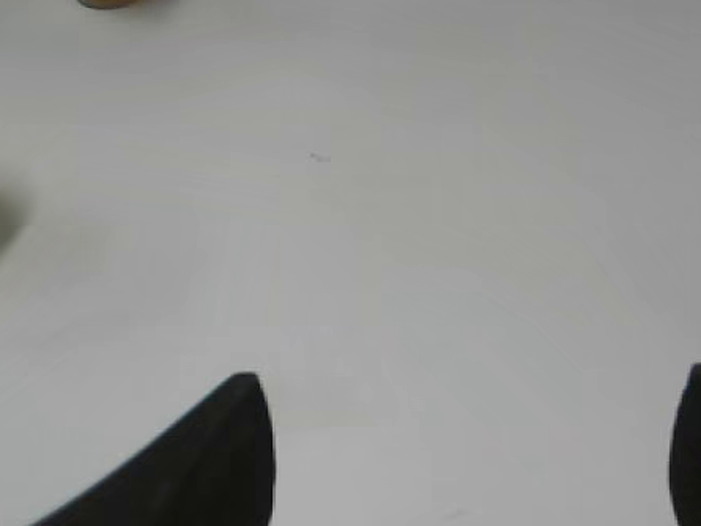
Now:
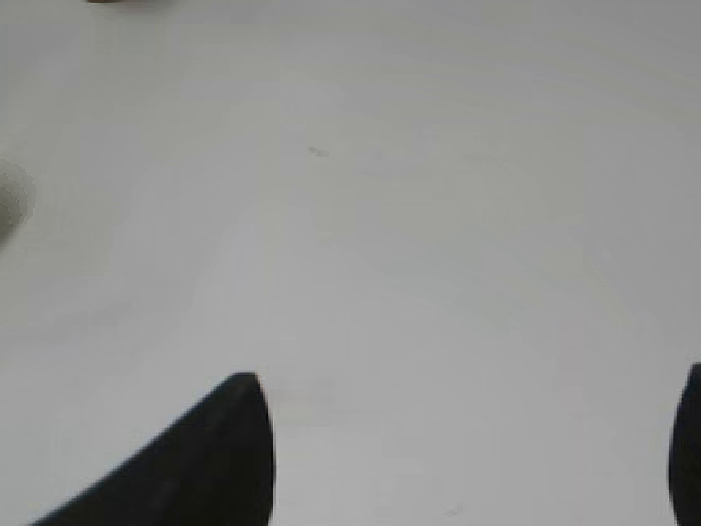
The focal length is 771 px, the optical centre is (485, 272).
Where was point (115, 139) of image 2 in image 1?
[117, 144]
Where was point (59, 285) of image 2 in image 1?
[60, 289]
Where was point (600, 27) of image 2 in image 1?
[599, 33]
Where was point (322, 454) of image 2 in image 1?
[322, 456]
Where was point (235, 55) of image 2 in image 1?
[236, 61]
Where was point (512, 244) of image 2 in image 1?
[512, 248]
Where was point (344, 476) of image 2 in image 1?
[344, 478]
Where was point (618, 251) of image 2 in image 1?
[617, 254]
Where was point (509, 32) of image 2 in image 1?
[509, 38]
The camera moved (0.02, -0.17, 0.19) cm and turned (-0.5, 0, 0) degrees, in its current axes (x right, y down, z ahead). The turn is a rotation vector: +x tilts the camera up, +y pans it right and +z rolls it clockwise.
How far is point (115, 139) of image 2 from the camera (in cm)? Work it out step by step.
In image 1: (117, 144)
Lens distortion: small
With the camera's turn undone = (117, 144) rotated by (0.5, 0, 0) degrees = (116, 137)
Disparity in y = 137 − 139 = -2 px, too small to triangulate
Estimated depth ≈ 44.1 cm
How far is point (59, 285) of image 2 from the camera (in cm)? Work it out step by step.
In image 1: (60, 289)
Lens distortion: small
With the camera's turn undone = (60, 289) rotated by (0.5, 0, 0) degrees = (60, 282)
Disparity in y = 282 − 285 = -3 px, too small to triangulate
Estimated depth ≈ 37.9 cm
